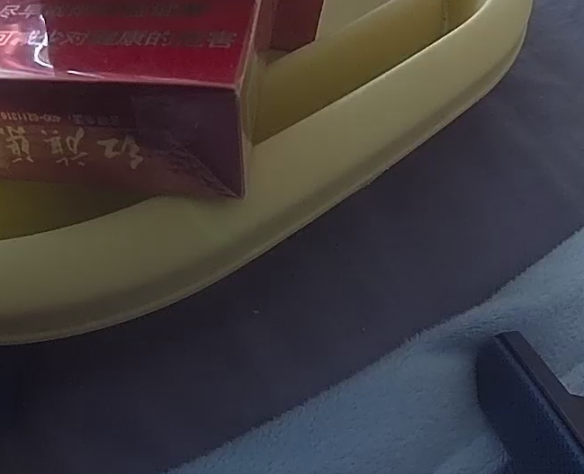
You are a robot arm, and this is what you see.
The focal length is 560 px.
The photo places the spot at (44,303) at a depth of 10 cm.
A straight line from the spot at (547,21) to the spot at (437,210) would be 14 cm long.
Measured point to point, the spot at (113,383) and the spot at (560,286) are 13 cm apart.
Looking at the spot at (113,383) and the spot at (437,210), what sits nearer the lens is the spot at (113,383).
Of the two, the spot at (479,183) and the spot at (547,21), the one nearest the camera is the spot at (479,183).
